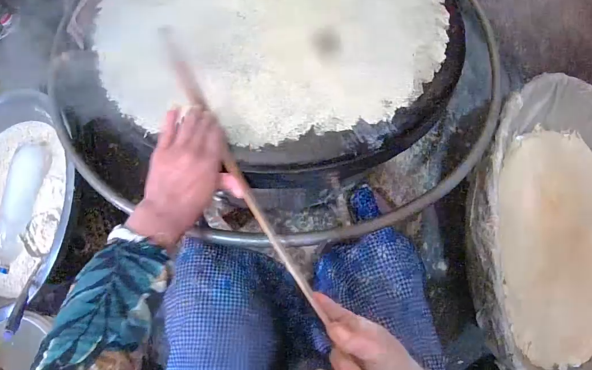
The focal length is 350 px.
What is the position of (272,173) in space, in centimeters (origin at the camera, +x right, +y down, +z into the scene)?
(-3.0, -1.5, 44.4)

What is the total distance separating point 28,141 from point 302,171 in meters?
0.70

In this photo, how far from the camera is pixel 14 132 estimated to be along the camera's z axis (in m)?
0.67

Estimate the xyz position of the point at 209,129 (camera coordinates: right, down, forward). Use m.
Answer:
(-0.100, -0.066, 0.400)

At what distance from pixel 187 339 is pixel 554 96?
90.9 centimetres

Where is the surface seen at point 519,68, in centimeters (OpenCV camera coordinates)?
(42.1, -23.7, 54.4)

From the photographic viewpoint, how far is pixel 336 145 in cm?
44.2

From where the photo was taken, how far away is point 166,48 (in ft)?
1.55

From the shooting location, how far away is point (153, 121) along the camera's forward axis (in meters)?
0.44

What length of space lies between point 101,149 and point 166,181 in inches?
6.95

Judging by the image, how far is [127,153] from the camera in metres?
0.44

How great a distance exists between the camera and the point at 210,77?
45.9 cm

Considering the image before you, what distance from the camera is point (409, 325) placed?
1.359 ft

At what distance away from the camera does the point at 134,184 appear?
430mm

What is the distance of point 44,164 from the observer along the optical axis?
67.6cm
